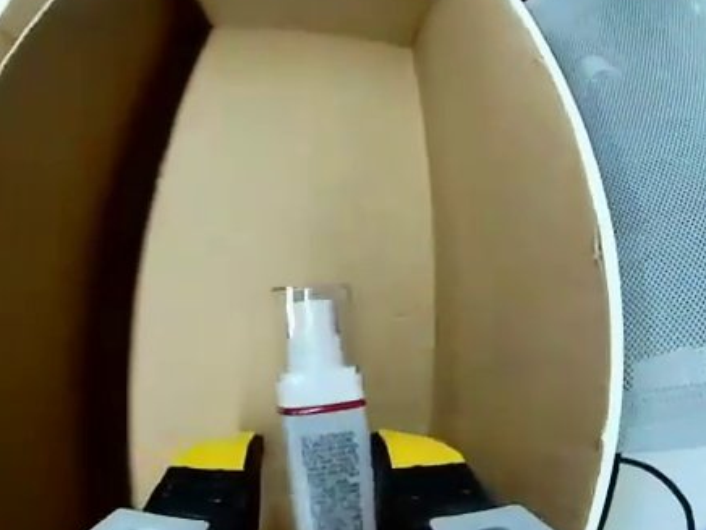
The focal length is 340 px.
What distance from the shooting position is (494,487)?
83 millimetres

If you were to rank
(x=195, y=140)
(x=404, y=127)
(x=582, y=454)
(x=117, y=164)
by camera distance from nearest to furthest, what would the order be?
(x=582, y=454)
(x=117, y=164)
(x=195, y=140)
(x=404, y=127)

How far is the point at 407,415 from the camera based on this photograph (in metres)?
0.13

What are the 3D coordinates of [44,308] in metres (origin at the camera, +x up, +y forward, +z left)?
(-0.012, 0.076, 0.098)

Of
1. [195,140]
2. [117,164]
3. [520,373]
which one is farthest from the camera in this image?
[195,140]

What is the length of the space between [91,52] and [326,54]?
0.13m

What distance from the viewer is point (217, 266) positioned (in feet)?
0.43

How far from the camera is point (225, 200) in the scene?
137 millimetres

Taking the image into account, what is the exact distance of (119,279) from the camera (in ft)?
0.39

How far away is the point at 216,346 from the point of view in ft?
0.40

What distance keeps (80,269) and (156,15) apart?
0.13 m

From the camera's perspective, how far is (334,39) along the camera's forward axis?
177 mm

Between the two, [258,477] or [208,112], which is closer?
[258,477]

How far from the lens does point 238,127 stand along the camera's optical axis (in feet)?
0.48

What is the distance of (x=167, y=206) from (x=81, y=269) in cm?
4.7

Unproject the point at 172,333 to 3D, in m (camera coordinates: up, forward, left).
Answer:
(-0.026, 0.120, 0.071)

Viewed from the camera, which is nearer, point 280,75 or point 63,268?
point 63,268

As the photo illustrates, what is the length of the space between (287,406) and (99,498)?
0.10 metres

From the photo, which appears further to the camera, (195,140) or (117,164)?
(195,140)

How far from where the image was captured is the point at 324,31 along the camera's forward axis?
0.571ft

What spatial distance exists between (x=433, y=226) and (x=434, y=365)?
63 mm

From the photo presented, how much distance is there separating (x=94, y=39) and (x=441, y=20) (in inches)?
6.35

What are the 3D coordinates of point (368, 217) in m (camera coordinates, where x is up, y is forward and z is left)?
(0.021, 0.151, -0.007)
